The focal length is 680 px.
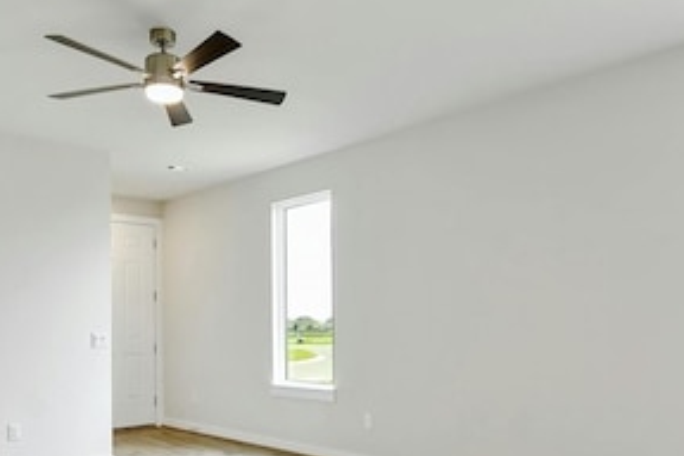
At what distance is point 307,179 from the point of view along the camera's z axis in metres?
6.27

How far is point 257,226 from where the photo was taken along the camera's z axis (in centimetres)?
678

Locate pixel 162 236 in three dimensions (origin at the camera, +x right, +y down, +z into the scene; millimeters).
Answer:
(-2104, 130, 8047)

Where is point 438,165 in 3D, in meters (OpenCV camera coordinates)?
(0.71, -0.44, 5.14)

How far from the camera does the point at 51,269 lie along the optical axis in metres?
5.41

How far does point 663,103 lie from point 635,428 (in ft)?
6.03

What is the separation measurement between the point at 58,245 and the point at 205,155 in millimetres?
1460

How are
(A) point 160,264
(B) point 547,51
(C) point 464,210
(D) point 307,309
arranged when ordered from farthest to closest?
1. (A) point 160,264
2. (D) point 307,309
3. (C) point 464,210
4. (B) point 547,51

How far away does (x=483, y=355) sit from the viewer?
4.68m

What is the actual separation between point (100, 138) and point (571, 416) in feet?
13.3

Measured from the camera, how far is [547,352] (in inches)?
170

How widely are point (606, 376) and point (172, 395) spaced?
5246 mm

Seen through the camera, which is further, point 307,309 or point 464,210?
point 307,309

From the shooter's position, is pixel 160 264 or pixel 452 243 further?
pixel 160 264

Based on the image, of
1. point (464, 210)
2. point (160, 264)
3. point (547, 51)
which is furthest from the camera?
point (160, 264)

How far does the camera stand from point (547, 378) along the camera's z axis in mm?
4285

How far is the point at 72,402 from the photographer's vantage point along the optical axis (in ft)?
17.7

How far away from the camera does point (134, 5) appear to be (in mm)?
3284

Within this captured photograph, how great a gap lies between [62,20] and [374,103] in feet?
6.82

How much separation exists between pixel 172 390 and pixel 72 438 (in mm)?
2409

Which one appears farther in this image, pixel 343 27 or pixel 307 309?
pixel 307 309

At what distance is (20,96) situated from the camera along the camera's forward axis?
14.8 feet

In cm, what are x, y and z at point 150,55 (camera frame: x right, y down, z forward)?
(-93, -82, 346)
